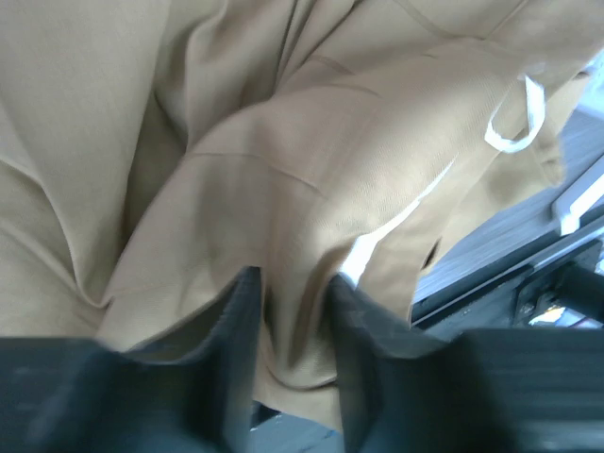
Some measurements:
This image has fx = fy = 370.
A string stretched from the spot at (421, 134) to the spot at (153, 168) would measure twelve centimetres.
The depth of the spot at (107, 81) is thirteen centimetres.
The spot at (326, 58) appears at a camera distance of seventeen centimetres.
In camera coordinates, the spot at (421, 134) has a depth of fifteen centimetres.
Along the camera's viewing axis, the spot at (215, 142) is fifteen centimetres out.
